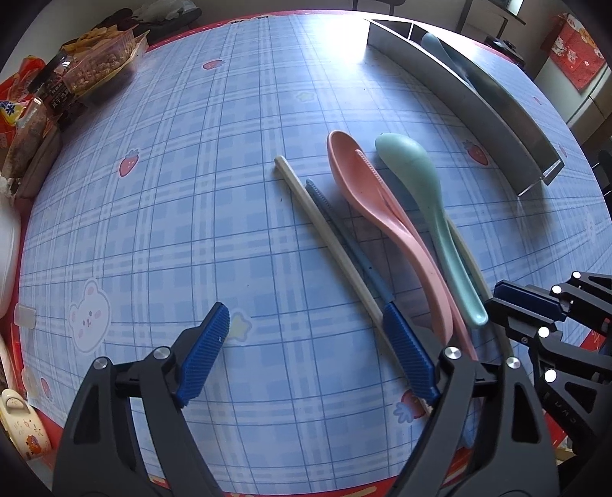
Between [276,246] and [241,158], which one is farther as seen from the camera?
[241,158]

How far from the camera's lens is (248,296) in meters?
0.131

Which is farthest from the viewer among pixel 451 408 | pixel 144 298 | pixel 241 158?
pixel 241 158

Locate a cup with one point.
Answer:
(23, 432)

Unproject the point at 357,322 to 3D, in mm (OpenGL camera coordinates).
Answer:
(29, -43, -126)

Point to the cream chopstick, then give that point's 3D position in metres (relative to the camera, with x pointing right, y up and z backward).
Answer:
(325,233), at (0.012, 0.007, -0.142)

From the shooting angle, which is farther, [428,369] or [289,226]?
[289,226]

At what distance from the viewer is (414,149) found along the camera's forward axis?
136 millimetres

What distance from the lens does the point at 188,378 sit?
0.207ft

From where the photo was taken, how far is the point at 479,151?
168 millimetres

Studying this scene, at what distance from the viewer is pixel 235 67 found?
205mm

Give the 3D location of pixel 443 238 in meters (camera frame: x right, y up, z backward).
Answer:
(0.088, 0.005, -0.133)

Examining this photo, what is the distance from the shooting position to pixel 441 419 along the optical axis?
0.042 metres

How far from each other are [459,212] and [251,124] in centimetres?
17.7

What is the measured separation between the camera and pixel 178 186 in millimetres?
154

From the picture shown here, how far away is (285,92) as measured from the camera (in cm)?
18.5

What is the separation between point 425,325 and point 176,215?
179 mm

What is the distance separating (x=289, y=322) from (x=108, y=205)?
7.23 inches

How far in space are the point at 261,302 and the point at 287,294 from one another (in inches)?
0.61
